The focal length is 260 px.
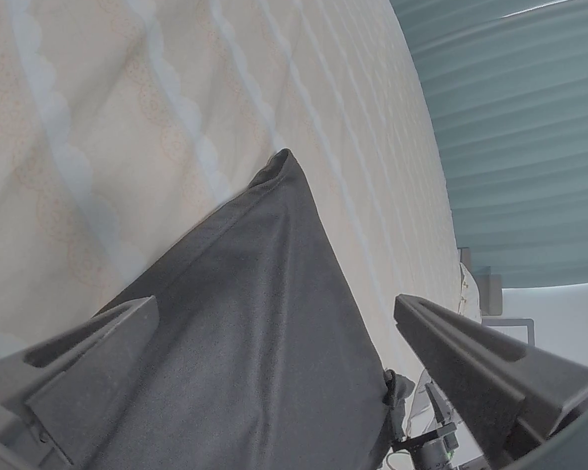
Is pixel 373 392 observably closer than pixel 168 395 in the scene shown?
No

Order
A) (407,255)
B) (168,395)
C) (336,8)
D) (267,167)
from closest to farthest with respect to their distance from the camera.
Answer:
(168,395)
(267,167)
(336,8)
(407,255)

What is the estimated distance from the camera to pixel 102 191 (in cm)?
10.9

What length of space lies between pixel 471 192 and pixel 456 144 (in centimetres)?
31.2

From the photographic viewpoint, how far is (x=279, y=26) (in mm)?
214

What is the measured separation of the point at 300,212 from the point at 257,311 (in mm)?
87

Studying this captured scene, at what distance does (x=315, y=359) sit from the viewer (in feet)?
0.802

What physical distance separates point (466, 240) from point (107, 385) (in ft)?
6.423

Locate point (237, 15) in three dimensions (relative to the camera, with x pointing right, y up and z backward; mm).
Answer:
(-47, 190, -169)

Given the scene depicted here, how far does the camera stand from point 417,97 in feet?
2.573

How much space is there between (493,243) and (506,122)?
80.5cm

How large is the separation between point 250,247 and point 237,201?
1.31 inches

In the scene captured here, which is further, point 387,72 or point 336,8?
point 387,72

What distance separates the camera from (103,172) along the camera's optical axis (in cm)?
10.9

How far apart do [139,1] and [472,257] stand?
2.095m

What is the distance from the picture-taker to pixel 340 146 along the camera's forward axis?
0.299 metres

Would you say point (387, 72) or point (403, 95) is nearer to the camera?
point (387, 72)

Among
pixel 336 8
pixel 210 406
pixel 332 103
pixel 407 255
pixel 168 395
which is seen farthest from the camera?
pixel 407 255

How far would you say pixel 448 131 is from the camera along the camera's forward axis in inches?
48.26

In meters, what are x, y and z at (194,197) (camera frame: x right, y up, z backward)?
(-0.062, 0.022, -0.152)

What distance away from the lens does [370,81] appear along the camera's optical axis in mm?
403

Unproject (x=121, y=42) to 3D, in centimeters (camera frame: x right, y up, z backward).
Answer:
(-10.1, 10.7, -10.2)

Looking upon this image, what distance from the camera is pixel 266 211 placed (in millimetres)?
192
